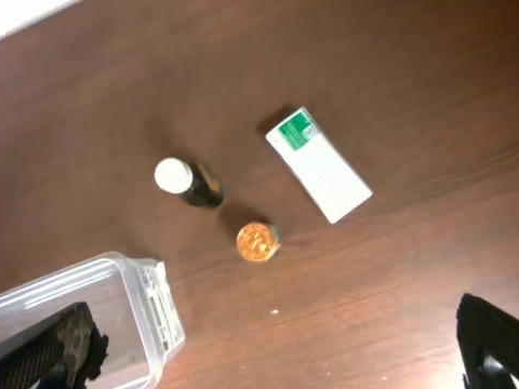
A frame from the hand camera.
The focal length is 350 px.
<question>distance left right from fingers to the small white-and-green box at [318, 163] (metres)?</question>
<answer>0.06 metres to the right</answer>
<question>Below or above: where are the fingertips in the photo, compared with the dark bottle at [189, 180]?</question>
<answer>Below</answer>
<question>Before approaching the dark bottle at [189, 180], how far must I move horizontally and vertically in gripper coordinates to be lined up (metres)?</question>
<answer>0.07 metres to the left; 0.05 metres down</answer>
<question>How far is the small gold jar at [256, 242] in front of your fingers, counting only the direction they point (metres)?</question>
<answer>Roughly 0.24 metres</answer>
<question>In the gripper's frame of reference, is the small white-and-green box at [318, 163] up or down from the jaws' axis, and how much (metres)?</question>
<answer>0.06 metres down</answer>
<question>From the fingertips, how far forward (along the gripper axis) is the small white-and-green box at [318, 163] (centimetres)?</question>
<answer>Roughly 29 centimetres</answer>
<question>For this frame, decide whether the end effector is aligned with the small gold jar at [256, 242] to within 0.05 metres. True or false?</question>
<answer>False</answer>
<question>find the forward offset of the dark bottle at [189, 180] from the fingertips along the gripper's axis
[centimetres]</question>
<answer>Roughly 22 centimetres</answer>
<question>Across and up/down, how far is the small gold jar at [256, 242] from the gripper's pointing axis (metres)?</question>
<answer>0.01 metres to the left; 0.13 metres down</answer>
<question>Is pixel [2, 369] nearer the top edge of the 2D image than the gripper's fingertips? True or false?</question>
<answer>False</answer>
